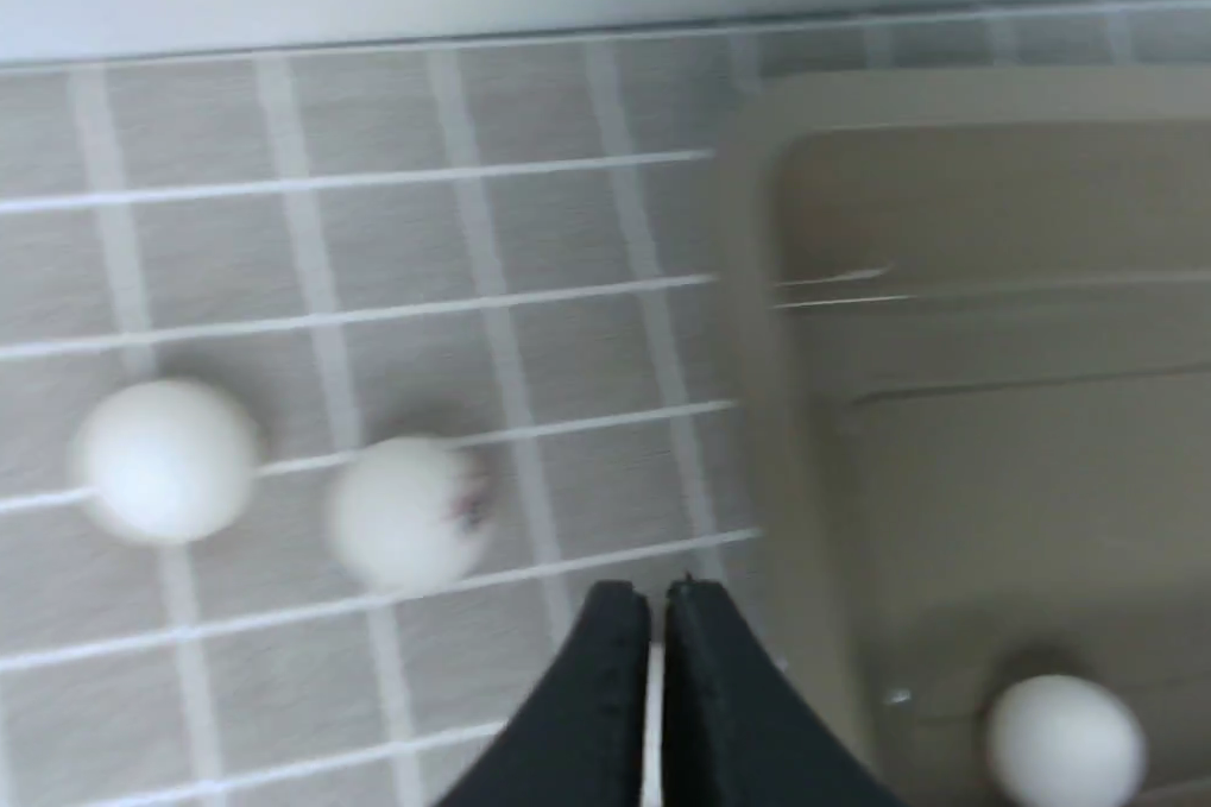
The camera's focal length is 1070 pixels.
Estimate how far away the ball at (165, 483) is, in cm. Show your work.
Real span ≈ 4.1 cm
Opposite edges: (165, 380), (165, 543)
Span in pixels = 543 − 380 = 163 px
Distance = focal length × real span / span in pixels = 1070 × 4.1 / 163 = 26.9 cm
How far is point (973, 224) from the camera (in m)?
0.317
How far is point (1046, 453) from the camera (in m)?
0.341
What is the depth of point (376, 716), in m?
0.277
